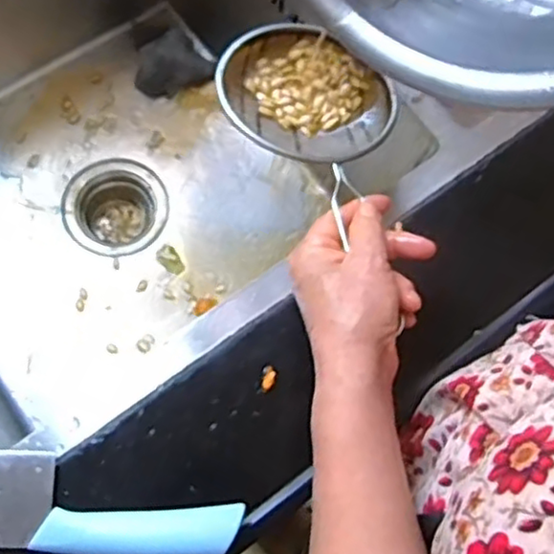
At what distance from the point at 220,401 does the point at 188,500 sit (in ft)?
0.21

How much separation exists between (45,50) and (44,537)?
1.754ft

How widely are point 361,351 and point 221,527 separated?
137 mm

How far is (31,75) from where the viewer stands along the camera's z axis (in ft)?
2.34

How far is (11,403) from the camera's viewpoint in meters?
0.61

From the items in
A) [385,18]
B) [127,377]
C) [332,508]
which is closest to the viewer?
[332,508]

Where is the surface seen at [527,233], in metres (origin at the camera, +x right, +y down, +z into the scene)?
(0.238, -0.042, 0.676)

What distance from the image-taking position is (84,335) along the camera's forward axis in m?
0.65

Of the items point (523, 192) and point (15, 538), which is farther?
point (523, 192)

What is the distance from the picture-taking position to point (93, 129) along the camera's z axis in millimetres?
712

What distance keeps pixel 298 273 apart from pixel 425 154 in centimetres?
17.6

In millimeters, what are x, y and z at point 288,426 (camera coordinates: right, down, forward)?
(6, 97, 446)

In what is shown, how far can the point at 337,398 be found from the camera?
380 mm

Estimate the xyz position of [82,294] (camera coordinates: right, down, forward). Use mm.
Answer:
(-197, 17, 665)

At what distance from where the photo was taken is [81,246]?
2.227ft

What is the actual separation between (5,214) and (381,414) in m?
0.47

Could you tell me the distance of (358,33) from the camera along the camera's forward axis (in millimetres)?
449

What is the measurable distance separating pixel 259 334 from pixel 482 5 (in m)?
0.26

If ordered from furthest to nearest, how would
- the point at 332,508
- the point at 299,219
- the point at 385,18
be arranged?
the point at 299,219
the point at 385,18
the point at 332,508

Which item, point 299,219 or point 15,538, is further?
point 299,219

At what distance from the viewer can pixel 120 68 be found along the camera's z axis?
2.498 ft

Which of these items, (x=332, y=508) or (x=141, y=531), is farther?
(x=141, y=531)

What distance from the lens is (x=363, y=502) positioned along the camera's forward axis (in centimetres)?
35.0
